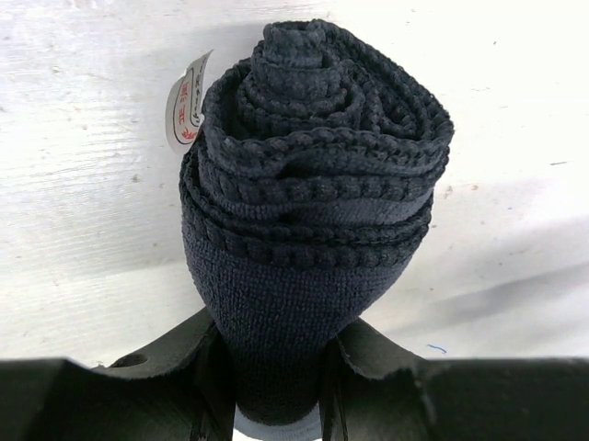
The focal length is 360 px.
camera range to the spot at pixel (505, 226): 19.5 cm
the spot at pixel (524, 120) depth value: 15.9 cm
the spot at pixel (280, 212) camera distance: 7.1 cm
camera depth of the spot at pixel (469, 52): 13.5 cm
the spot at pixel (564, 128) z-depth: 16.7 cm
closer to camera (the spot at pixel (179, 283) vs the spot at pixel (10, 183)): The spot at pixel (10, 183)
